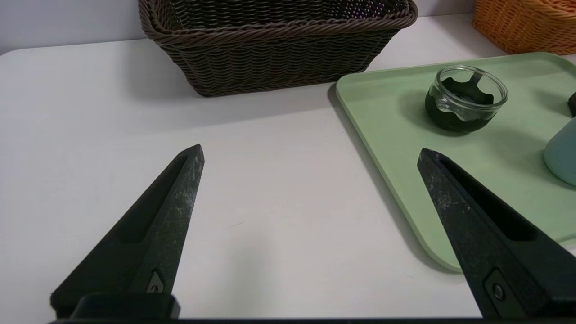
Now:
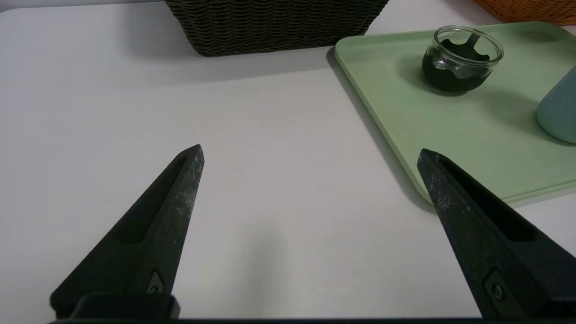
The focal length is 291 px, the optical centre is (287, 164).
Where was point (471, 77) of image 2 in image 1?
[475, 119]
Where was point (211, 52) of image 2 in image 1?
[210, 93]
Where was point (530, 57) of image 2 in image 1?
[535, 91]
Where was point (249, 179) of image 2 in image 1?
[248, 233]
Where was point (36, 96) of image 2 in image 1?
[37, 142]
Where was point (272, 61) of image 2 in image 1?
[273, 101]
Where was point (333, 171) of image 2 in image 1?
[334, 223]
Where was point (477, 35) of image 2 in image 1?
[479, 74]
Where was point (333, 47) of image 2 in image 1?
[334, 84]
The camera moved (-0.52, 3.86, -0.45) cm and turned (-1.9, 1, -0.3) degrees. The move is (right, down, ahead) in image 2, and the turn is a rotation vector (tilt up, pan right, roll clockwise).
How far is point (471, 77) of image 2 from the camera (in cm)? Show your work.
Match in image 1: (475, 119)
Lens distortion: small
Without the rotation = (475, 119) rotated by (1.9, -1, 0.3) degrees = (469, 111)
Parallax in y = 111 - 77 = 34 px
Pixels from centre = 111 - 164 = -53 px
Depth = (focal length · move down - pixels from centre · move ahead) / parallax = (291 · 3.86 - (-53) · (-0.45)) / 34 = (1123.26 - 23.85) / 34 = 1099.41 / 34 = 32.3 cm
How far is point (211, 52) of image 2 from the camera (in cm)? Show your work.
Match in image 1: (210, 93)
Lens distortion: small
Without the rotation = (210, 93) rotated by (1.9, -1, 0.3) degrees = (204, 82)
Parallax in y = 82 - 52 = 30 px
Pixels from centre = 82 - 164 = -82 px
Depth = (focal length · move down - pixels from centre · move ahead) / parallax = (291 · 3.86 - (-82) · (-0.45)) / 30 = (1123.26 - 36.9) / 30 = 1086.36 / 30 = 36.2 cm
